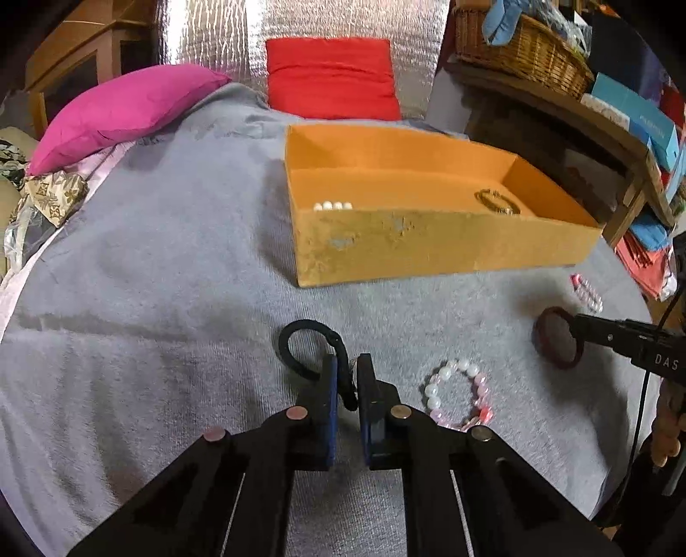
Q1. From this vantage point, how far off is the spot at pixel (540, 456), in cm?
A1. 10.7 cm.

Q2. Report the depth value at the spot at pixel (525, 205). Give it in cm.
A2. 31.8 cm.

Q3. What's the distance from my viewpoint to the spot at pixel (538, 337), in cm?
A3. 16.6 cm.

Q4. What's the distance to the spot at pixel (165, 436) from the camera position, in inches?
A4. 4.1 in.

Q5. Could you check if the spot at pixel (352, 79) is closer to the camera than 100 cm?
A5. Yes.

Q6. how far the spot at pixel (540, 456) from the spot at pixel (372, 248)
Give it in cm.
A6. 17.9 cm.

